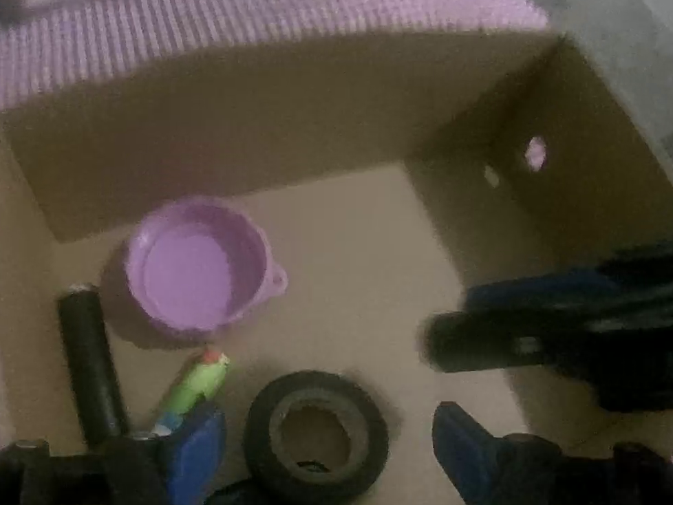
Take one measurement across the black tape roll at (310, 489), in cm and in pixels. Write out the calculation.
Real size ≈ 5.9 cm
Opposite edges: (280, 497), (350, 382)
Size in the image = √((350 − 280)² + (497 − 382)²) = 135 px
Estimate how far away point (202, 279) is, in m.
0.259
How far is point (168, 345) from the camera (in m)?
0.254
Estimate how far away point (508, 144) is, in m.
0.334
